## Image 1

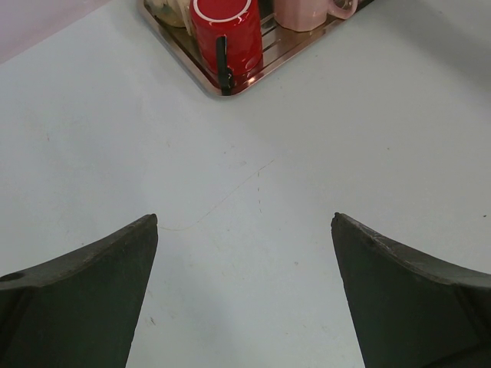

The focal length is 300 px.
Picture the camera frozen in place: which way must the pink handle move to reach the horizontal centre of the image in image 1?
Left
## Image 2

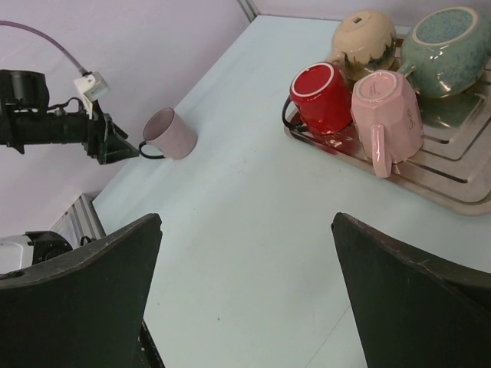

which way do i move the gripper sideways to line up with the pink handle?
Right
